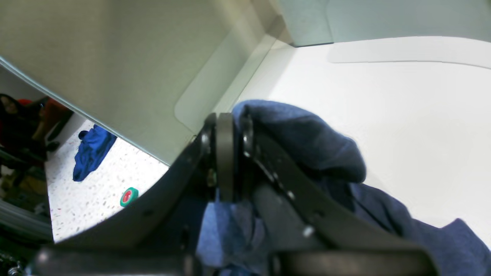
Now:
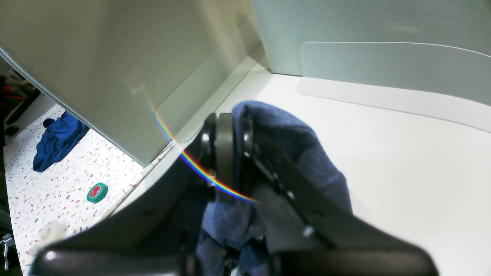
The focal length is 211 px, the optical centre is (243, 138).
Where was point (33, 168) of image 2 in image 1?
[74, 179]
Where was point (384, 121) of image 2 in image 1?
[452, 79]
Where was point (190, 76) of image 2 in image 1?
[205, 64]
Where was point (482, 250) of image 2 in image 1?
out of view
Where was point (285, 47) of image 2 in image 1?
[308, 11]
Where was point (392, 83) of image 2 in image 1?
[456, 28]
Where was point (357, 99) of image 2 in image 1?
[408, 58]
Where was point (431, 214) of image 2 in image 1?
out of view
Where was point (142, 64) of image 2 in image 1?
[153, 57]
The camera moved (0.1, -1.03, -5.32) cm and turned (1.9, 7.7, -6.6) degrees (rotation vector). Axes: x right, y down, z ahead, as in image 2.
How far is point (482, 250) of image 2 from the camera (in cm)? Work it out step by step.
Same point in image 1: out of view, so can't triangulate
Estimated depth: about 24.8 cm
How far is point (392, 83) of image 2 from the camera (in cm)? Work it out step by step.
Same point in image 1: (456, 28)
Lens distortion: too large to triangulate
Estimated depth: about 40.9 cm
